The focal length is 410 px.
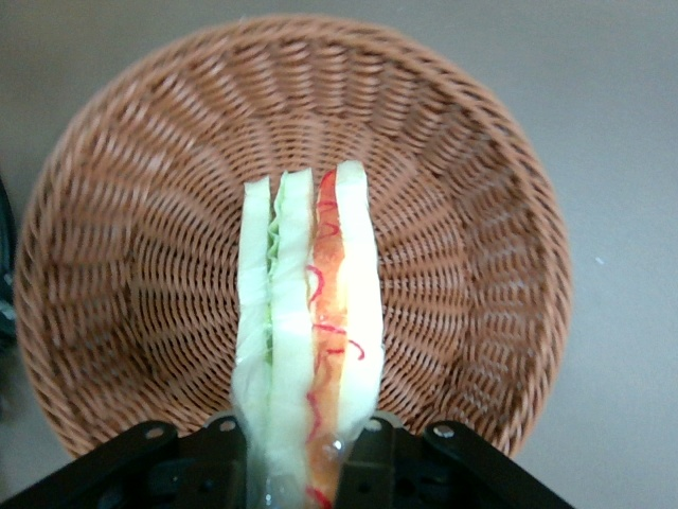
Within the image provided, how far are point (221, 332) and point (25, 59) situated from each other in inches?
8.25

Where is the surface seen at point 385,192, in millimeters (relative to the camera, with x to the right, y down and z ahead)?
(26, -41, 250)

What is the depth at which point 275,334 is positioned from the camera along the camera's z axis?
13.2cm

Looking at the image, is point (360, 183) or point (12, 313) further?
point (12, 313)

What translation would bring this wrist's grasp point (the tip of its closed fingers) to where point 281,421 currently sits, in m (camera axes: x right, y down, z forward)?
(-0.005, -0.006, -0.045)

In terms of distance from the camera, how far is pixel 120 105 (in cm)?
20.7

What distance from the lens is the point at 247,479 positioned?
0.112 metres

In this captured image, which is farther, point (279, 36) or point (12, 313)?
point (12, 313)

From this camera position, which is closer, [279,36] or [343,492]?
[343,492]

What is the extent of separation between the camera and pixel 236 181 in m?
0.249

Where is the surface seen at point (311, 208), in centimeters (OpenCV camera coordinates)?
(-1.2, -2.1, 16.5)

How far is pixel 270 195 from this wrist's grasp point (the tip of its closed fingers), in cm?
8.4

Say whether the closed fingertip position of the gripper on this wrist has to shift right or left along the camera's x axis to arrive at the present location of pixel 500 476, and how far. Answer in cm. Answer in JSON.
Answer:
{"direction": "right", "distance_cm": 4.9}

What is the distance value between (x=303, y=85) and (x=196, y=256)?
0.393ft

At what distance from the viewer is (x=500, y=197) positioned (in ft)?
0.753

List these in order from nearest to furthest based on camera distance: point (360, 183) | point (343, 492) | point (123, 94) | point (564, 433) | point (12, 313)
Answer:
point (343, 492)
point (360, 183)
point (123, 94)
point (12, 313)
point (564, 433)

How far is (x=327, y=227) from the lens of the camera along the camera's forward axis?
151 mm

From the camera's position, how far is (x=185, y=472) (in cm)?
9.1

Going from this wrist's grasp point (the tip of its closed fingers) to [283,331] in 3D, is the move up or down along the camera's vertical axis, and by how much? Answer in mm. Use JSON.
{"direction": "up", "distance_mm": 30}

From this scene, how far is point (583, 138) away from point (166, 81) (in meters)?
0.261

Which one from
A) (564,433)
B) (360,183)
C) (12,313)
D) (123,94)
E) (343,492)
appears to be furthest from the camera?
(564,433)

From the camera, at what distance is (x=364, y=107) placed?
0.797 feet

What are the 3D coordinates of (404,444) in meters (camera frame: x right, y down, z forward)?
(0.017, 0.049, 0.109)

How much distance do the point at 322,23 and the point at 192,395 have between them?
22.7cm

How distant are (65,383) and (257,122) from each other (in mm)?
181

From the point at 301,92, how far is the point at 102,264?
0.506 feet

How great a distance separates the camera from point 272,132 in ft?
0.819
